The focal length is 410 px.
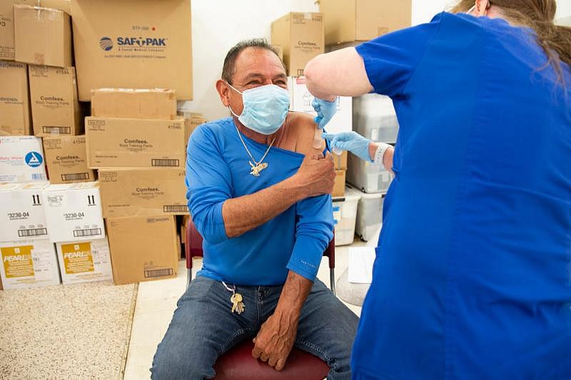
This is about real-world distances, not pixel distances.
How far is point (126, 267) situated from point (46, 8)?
5.23 feet

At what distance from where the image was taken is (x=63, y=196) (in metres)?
2.44

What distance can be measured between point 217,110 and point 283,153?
191 cm

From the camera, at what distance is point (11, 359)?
1.96 m

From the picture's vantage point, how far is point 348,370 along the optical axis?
1.18m

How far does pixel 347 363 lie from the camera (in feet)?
3.89

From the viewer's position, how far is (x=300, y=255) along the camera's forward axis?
53.6 inches

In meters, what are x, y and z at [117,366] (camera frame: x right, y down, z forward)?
(-0.78, 0.82, 1.91)

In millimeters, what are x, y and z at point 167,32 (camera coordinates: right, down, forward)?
(-726, -969, 2537)

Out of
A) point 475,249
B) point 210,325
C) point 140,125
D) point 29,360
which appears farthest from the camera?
point 140,125

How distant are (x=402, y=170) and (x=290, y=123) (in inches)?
29.9

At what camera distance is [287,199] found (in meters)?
1.28

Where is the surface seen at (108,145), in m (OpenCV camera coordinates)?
(-1.03, -0.26, 2.41)

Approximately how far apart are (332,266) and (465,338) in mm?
901

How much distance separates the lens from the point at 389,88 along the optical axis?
818 mm

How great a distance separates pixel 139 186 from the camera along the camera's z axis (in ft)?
8.18

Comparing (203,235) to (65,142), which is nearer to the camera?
(203,235)

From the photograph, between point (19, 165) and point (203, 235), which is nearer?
point (203, 235)

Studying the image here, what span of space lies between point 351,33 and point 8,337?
9.06 ft

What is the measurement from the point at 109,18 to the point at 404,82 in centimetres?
225

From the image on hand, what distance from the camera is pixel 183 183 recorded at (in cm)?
254

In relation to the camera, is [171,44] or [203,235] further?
[171,44]

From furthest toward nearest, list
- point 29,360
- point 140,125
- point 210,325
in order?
1. point 140,125
2. point 29,360
3. point 210,325
